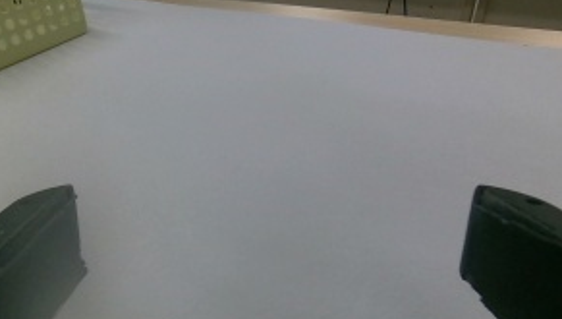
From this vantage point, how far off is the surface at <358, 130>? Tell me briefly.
27.9 cm from the camera.

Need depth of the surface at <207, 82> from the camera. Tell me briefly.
Estimated at 34.5 cm.

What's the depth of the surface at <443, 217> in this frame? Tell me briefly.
Approximately 21.4 cm.

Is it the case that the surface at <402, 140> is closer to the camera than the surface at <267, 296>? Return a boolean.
False

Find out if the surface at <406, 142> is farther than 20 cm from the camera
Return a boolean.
True

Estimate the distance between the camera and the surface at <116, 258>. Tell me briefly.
Roughly 19.3 cm.

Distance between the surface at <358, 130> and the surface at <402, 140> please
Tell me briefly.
Around 2.8 cm.

